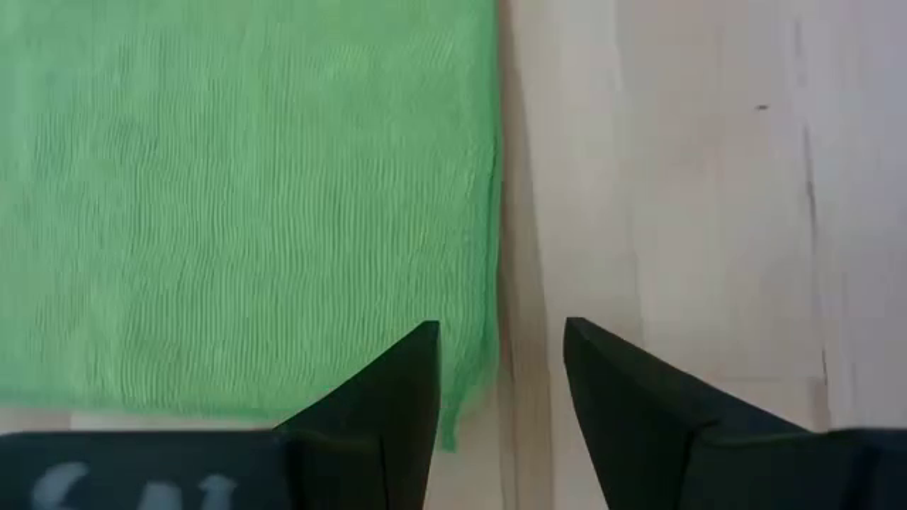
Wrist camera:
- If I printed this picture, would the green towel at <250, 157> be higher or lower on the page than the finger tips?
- higher
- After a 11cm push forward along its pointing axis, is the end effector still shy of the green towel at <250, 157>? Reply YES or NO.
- NO
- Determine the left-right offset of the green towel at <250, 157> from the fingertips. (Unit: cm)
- left 8.6cm
